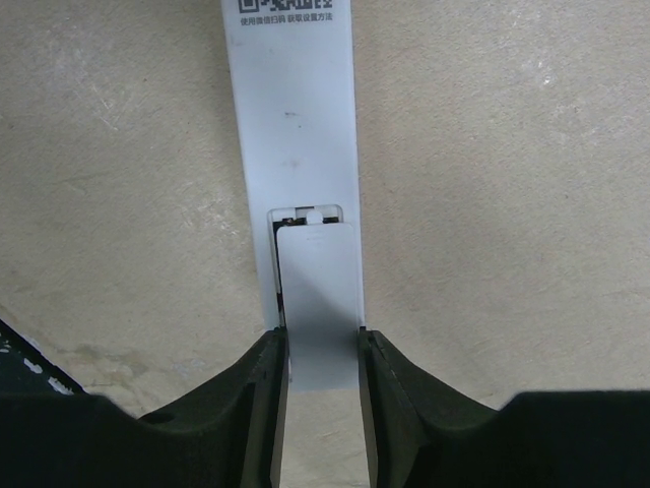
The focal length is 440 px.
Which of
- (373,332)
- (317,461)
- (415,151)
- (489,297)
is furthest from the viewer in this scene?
(317,461)

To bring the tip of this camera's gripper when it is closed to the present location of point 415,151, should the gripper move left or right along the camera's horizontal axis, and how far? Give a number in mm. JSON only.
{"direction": "right", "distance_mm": 32}

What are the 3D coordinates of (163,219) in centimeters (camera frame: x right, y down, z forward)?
(-5.9, -0.9, 16.1)

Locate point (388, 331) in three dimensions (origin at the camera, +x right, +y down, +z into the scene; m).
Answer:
(0.026, 0.036, 0.181)

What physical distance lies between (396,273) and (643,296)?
0.105 meters

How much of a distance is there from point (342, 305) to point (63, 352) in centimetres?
12.1

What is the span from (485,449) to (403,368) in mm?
61

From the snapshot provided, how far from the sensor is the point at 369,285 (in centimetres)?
17.3

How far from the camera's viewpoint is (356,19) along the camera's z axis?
13.9cm

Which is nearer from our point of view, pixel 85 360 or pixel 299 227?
pixel 299 227

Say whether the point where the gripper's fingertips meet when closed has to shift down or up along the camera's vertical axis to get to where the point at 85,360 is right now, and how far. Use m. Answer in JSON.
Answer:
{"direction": "down", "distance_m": 0.020}

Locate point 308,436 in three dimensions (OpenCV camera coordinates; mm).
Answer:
(-8, 88, 201)

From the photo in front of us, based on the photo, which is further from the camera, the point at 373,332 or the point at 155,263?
the point at 155,263

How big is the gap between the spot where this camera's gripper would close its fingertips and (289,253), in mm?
28

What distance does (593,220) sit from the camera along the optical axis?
0.166 metres

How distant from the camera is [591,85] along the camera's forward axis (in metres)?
0.148

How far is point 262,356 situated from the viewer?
10.8 cm

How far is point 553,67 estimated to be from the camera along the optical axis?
5.74 inches

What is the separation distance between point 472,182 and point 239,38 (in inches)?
3.64

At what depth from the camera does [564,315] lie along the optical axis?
18.1 centimetres

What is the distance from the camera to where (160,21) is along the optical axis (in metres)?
0.138

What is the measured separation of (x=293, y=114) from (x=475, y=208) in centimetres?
7.8

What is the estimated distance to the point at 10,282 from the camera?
169mm

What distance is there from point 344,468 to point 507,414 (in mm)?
199

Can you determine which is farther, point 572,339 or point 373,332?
point 572,339

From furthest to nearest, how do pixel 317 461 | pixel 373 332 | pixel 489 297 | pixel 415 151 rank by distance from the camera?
1. pixel 317 461
2. pixel 489 297
3. pixel 415 151
4. pixel 373 332

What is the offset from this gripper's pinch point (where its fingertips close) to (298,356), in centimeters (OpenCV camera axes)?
(-0.9, 1.0, 0.4)
